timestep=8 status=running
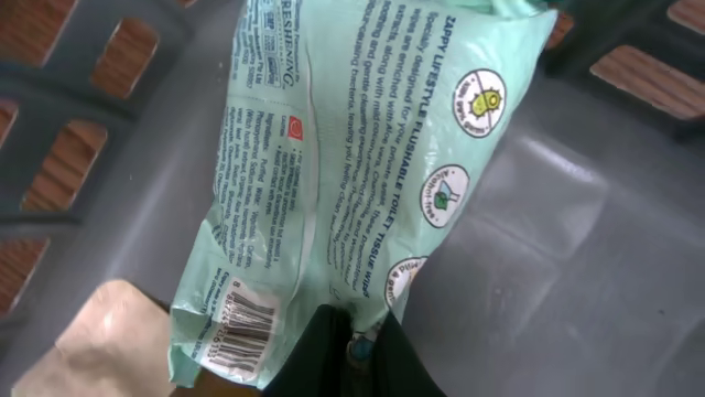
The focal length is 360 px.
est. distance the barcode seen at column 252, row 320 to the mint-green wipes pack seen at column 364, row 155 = 5.3 cm
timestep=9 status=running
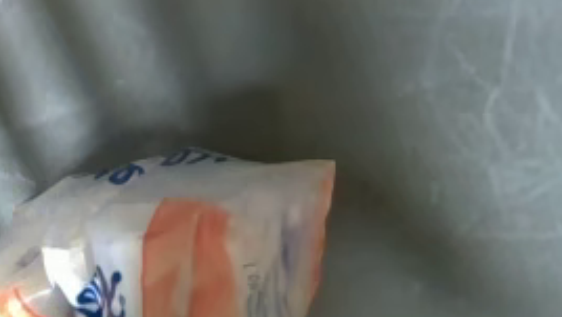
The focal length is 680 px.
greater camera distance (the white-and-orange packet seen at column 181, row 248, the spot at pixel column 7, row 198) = The spot at pixel column 7, row 198
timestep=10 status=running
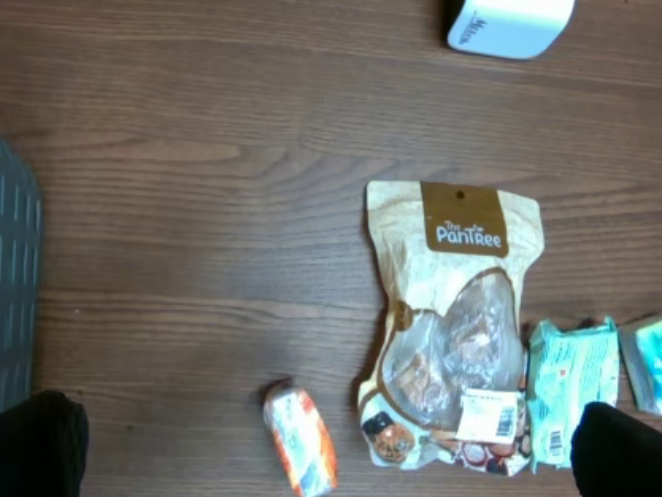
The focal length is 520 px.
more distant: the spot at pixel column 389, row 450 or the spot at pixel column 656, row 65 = The spot at pixel column 656, row 65
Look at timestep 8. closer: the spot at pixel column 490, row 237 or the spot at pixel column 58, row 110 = The spot at pixel column 58, row 110
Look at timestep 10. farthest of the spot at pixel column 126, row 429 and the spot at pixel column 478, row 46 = The spot at pixel column 478, row 46
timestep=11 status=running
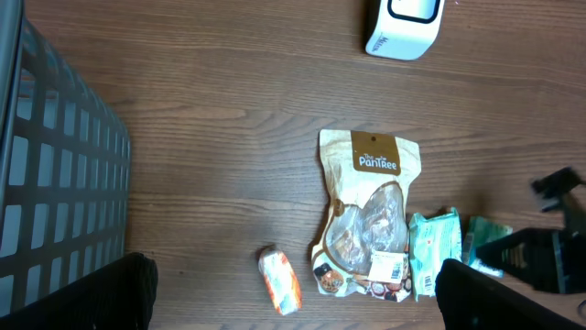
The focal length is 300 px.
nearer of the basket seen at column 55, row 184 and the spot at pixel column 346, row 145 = The basket seen at column 55, row 184
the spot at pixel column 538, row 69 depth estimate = 49.9 cm
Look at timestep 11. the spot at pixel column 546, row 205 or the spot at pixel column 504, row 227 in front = The spot at pixel column 546, row 205
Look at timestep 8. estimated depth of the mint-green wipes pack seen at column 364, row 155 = 7.6 cm
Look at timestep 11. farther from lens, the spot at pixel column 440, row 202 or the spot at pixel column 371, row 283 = The spot at pixel column 440, row 202
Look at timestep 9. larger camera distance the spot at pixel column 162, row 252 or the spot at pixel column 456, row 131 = The spot at pixel column 456, row 131
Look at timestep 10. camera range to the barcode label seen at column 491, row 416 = 39.4 cm
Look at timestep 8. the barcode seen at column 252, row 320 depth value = 9.4 cm
